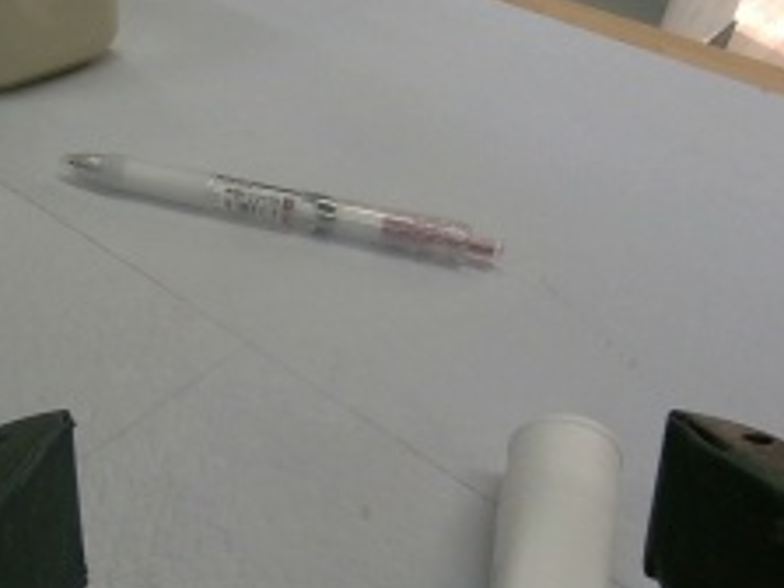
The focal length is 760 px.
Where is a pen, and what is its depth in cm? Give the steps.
Location: (253, 201)
Endpoints: (63, 164), (499, 249)
Span in pixels = √((499 − 63)² + (249 − 164)²) = 444 px
True span ≈ 14.8 cm
Distance = focal length × true span ÷ span in pixels = 760 × 14.8 ÷ 444 = 25.3 cm
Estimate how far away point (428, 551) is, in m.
0.167
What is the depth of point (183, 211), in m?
0.253
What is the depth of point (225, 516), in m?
0.170
